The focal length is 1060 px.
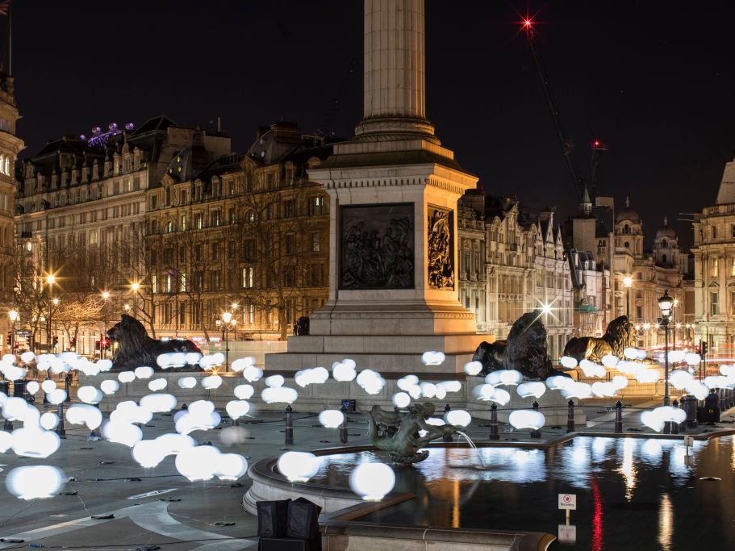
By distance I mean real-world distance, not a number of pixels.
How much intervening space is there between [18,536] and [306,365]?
61.2 ft

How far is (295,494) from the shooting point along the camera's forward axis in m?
15.8

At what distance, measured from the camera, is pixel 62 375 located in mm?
60864

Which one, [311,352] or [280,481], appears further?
[311,352]

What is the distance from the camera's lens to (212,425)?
1141 inches

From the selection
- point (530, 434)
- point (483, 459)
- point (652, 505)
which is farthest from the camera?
point (530, 434)

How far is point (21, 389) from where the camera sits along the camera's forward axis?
3817cm

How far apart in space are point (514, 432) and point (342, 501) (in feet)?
37.8

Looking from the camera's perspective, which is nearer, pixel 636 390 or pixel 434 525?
pixel 434 525

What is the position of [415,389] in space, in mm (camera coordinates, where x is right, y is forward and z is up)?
(1329, 29624, -3175)

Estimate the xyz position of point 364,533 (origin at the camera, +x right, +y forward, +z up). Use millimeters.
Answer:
(-39, 12883, -3134)

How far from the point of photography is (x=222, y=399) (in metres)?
33.6

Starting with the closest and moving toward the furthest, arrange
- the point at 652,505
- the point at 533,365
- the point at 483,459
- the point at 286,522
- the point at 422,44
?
the point at 286,522 < the point at 652,505 < the point at 483,459 < the point at 533,365 < the point at 422,44

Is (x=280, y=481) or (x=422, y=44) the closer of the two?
(x=280, y=481)

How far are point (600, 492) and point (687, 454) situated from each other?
16.8ft

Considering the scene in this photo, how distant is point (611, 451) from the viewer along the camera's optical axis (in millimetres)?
21557

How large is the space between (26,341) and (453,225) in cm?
5024

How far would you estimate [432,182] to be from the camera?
1338 inches

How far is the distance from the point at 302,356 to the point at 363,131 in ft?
26.0

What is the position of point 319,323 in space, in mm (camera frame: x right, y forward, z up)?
(-1569, 34408, -1543)

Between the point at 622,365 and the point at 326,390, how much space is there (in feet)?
43.9

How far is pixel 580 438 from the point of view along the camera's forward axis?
2401 centimetres

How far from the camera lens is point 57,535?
15349 millimetres
